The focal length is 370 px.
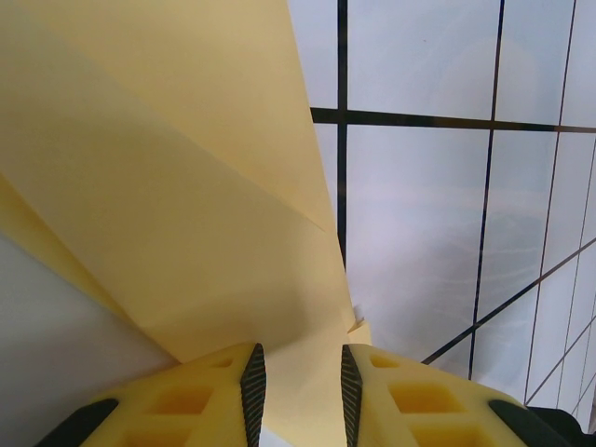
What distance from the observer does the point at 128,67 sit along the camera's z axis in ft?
0.217

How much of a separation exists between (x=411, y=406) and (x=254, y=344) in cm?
3.8

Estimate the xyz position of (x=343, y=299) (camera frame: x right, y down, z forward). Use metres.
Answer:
(0.015, 0.023, 0.115)

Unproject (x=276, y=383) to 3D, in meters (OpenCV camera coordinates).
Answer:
(-0.005, 0.043, 0.100)

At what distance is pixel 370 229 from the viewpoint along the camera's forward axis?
0.391 ft

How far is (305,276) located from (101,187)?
56 millimetres

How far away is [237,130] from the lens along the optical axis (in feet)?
0.270

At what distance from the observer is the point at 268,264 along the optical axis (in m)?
0.093

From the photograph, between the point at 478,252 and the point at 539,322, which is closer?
the point at 478,252

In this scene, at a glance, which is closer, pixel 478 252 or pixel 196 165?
pixel 196 165

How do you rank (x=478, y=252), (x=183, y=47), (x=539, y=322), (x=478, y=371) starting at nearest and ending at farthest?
1. (x=183, y=47)
2. (x=478, y=252)
3. (x=478, y=371)
4. (x=539, y=322)

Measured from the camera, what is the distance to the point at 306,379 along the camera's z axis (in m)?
0.107

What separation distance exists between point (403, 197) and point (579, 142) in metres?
0.223

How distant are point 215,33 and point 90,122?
0.103 ft

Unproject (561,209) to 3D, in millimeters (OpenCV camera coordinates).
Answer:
(188, -12, 258)

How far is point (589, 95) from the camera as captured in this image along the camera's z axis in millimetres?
262

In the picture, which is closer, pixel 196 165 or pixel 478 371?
pixel 196 165

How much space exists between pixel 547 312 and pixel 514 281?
8.8cm

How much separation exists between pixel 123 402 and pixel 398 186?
0.329ft

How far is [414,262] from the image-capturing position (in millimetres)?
140

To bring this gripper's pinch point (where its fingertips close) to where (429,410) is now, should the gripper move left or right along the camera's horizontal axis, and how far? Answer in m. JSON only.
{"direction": "right", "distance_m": 0.025}

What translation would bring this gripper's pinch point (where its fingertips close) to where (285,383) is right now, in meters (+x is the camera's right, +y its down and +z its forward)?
(-0.004, 0.009, 0.008)

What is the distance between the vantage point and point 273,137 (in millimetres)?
89

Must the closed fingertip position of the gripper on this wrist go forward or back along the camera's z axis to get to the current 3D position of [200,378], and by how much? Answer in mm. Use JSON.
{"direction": "back", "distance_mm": 23}

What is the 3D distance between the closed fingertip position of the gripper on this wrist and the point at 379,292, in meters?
0.045

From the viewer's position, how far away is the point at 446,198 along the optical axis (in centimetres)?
14.9

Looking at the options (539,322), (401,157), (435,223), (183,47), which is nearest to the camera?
(183,47)
